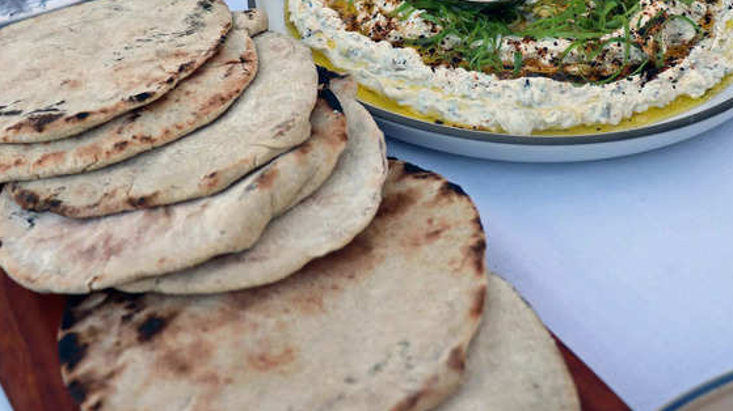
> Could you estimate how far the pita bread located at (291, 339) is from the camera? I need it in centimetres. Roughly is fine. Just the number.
46
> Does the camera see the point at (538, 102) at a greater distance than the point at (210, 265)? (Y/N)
Y
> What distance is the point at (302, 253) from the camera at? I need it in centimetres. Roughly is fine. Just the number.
48
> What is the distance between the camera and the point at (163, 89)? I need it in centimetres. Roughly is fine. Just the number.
52
